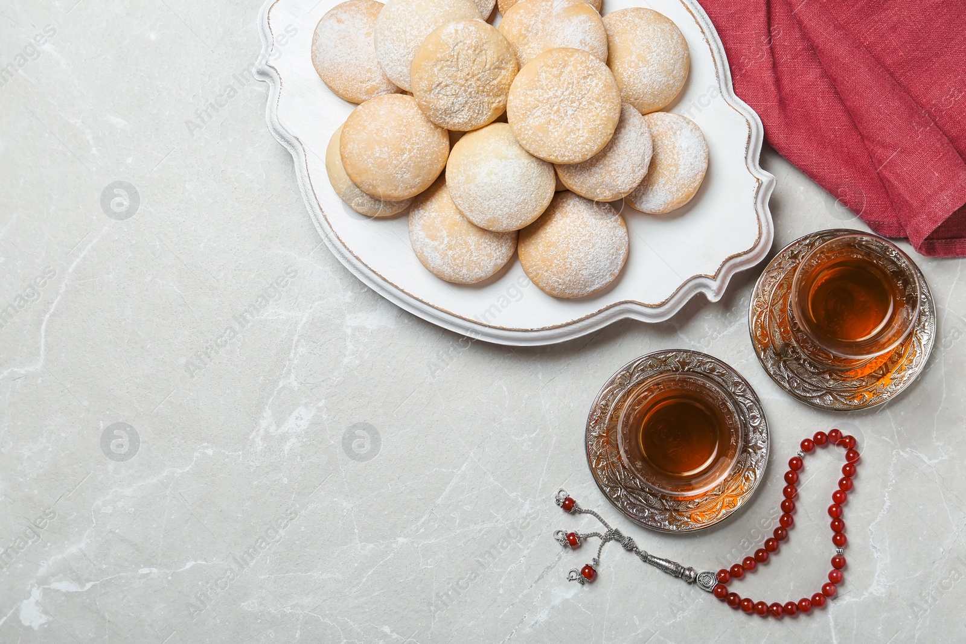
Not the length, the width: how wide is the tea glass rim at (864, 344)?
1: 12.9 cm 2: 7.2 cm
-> 2
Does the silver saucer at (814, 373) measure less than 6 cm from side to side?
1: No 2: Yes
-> 1
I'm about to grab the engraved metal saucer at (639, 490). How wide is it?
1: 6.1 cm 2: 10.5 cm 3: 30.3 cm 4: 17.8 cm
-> 2
